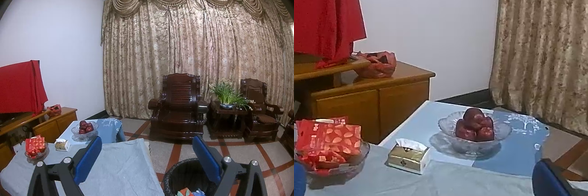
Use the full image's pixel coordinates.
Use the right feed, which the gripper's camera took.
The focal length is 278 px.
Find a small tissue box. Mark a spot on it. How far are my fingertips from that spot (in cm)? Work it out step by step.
Where the fingertips would meet: at (419, 159), depth ≈ 13.1 cm
Small tissue box: at (409, 156), depth ≈ 86.3 cm
Forward = object depth - fingertip depth = 86.3 - 13.1 = 73.2 cm
Right of the fingertips ≈ -3.5 cm
Down from the fingertips ≈ 18.6 cm
Distance = sqrt(forward^2 + right^2 + down^2) = sqrt(73.2^2 + (-3.5)^2 + 18.6^2) = 75.6 cm
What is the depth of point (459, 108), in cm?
146.3
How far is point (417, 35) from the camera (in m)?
2.260
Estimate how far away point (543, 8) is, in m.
2.395
